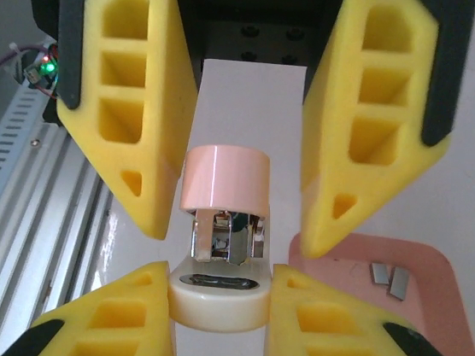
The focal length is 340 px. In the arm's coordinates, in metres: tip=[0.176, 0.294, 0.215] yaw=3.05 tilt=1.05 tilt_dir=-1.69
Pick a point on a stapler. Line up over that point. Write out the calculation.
Stapler: pixel (223, 241)
Where the gripper would land: (221, 283)
Gap right in the picture ≈ 0.000 m
Gap up in the picture ≈ 0.005 m
Picture right, in the arm's axes = (cos(yaw), sin(yaw)) = (cos(3.05), sin(3.05)) = (-0.996, 0.091)
Picture up, in the arm's axes = (-sin(yaw), cos(yaw)) = (-0.091, -0.996)
Move = gap right · picture right + gap up · picture up = 0.000 · (-0.996, 0.091) + 0.005 · (-0.091, -0.996) = (0.000, -0.005) m
Goal = tip + move = (0.176, 0.294) + (0.000, -0.005) = (0.176, 0.289) m
Length of the move = √(0.000² + (-0.005)²) = 0.005 m
Lined up to begin with (within 0.02 m)? 0.005 < 0.02, so yes
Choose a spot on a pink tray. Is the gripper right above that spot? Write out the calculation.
Pink tray: pixel (436, 322)
Where the gripper would land: (221, 283)
Gap right in the picture ≈ 0.181 m
Gap up in the picture ≈ 0.018 m, after correcting for the viewing angle (in raw pixels, the point is below the landing spot)
Picture right, in the arm's axes = (cos(yaw), sin(yaw)) = (cos(3.05), sin(3.05)) = (-0.996, 0.091)
Picture up, in the arm's axes = (-sin(yaw), cos(yaw)) = (-0.091, -0.996)
Move = gap right · picture right + gap up · picture up = 0.181 · (-0.996, 0.091) + 0.018 · (-0.091, -0.996) = (-0.182, -0.001) m
Goal = tip + move = (0.176, 0.294) + (-0.182, -0.001) = (-0.006, 0.293) m
Length of the move = √((-0.182)² + (-0.001)²) = 0.182 m
Lined up (within 0.02 m)? 0.182 ≥ 0.02, so no
